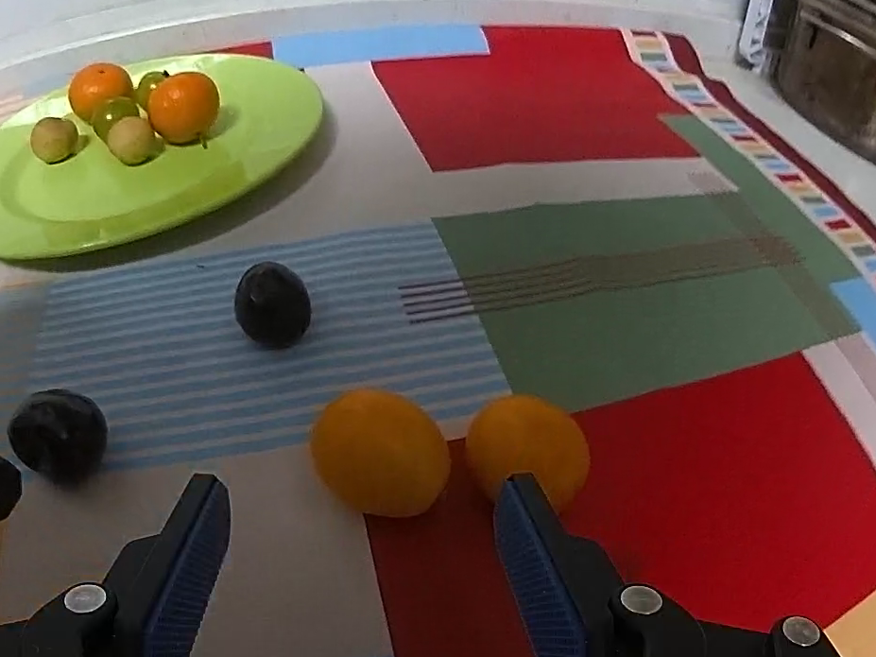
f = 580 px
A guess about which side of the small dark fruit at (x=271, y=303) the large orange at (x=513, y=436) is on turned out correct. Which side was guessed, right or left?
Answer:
right
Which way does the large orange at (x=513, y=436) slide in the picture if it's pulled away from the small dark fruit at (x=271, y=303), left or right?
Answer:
right
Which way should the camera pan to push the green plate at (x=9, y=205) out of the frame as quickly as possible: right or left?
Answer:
right
